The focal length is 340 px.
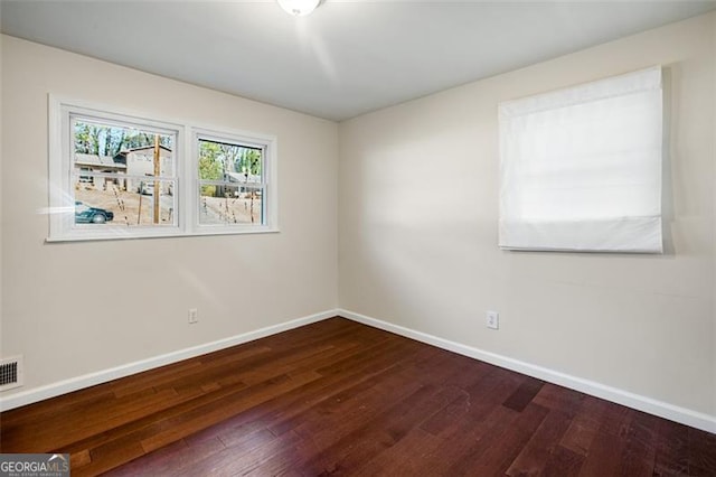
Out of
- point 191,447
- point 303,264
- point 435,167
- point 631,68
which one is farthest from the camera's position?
point 303,264

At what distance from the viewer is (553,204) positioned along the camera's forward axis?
2455 millimetres

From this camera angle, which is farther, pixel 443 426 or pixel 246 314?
pixel 246 314

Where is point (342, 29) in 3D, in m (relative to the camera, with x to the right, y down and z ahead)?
(-0.09, -1.29, 2.11)

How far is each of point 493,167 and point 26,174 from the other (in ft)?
10.9

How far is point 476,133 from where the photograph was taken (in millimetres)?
2920

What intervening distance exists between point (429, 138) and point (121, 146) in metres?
2.61

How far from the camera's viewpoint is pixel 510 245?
2.69m

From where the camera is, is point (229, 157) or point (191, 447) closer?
point (191, 447)

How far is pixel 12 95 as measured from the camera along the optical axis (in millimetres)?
2172

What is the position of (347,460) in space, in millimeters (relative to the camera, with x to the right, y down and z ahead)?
(-54, 1132, 1742)

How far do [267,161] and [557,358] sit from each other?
3.13 meters

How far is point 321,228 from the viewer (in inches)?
161

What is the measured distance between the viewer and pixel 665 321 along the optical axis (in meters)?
2.11

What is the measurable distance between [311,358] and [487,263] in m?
1.72

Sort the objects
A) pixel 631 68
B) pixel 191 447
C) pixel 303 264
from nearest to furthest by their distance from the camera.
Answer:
1. pixel 191 447
2. pixel 631 68
3. pixel 303 264

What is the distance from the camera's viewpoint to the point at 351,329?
374 cm

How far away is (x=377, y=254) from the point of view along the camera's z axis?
3.80 m

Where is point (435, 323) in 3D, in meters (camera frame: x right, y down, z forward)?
(0.74, 0.81, 3.27)

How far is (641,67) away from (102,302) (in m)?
4.01

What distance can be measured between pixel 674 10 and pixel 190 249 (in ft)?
12.1

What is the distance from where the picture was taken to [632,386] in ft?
7.30

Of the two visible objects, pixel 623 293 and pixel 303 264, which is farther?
pixel 303 264
